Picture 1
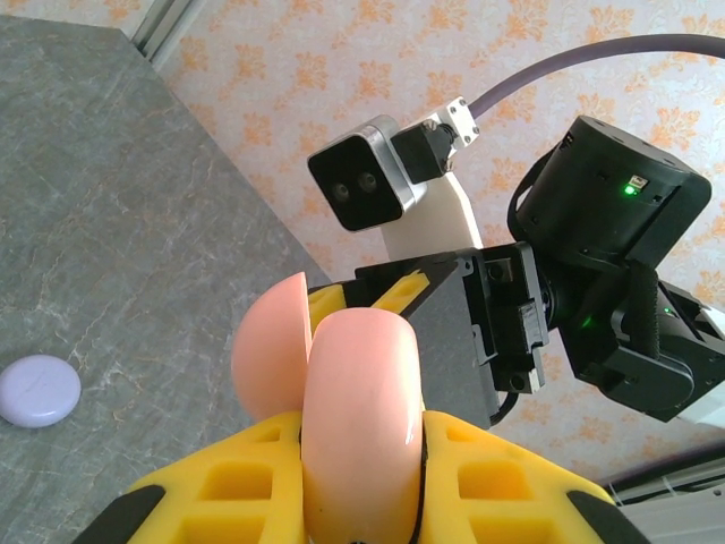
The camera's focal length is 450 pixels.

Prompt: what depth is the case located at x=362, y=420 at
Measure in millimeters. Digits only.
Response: 66

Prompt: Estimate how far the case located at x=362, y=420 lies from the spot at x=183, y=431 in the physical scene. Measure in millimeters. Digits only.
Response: 360

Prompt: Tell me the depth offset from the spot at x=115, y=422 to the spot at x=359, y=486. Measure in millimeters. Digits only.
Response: -273

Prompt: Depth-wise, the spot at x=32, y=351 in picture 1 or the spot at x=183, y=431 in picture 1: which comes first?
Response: spot at x=32, y=351 in picture 1

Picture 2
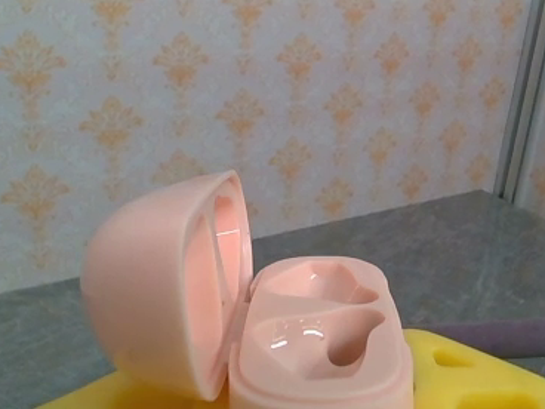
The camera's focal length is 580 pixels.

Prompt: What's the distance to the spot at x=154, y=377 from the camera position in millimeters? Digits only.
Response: 65

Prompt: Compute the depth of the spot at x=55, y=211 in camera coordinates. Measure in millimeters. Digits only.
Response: 587

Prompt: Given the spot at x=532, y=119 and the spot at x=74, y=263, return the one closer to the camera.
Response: spot at x=74, y=263

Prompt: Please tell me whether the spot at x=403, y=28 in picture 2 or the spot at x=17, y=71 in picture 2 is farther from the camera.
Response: spot at x=403, y=28 in picture 2

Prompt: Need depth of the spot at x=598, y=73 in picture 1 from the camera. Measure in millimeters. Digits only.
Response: 529

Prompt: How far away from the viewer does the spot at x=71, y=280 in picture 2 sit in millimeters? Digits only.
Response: 618

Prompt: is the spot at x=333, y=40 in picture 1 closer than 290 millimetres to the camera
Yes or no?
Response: No.

